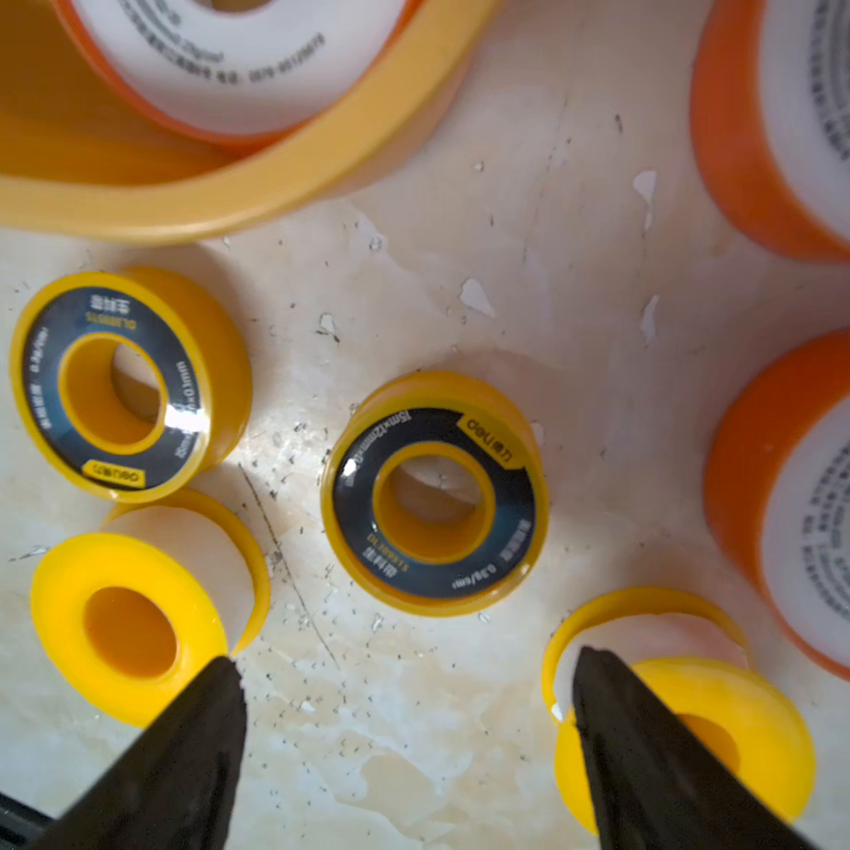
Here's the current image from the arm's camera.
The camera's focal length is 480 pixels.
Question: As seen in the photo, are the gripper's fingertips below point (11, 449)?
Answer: yes

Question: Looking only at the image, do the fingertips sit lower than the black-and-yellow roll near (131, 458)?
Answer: yes

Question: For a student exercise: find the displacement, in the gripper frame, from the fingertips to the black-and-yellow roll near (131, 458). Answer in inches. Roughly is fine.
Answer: 3 inches to the left, 1 inch up, 2 inches forward

